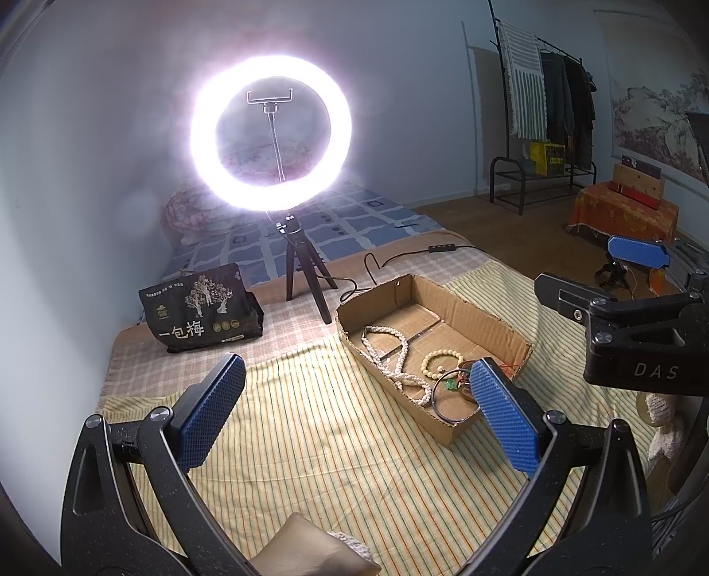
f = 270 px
In this picture, how far from the camera is the spot at 539,234, in m?
=> 1.39 metres
What's the range from the camera to the spot at 281,409, in m?
=> 0.35 metres
Work out how far the spot at 380,138 is from the camera's viewpoint. (Unit: m)
=> 1.67 metres
Which one is deeper in the image, the spot at 507,78 or the spot at 446,261?
=> The spot at 507,78
